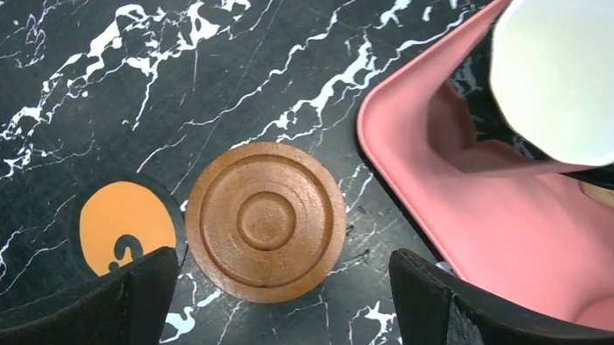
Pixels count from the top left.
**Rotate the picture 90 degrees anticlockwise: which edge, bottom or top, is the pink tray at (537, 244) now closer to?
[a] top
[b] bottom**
[a] top

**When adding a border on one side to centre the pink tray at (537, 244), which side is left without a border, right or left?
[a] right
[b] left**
[b] left

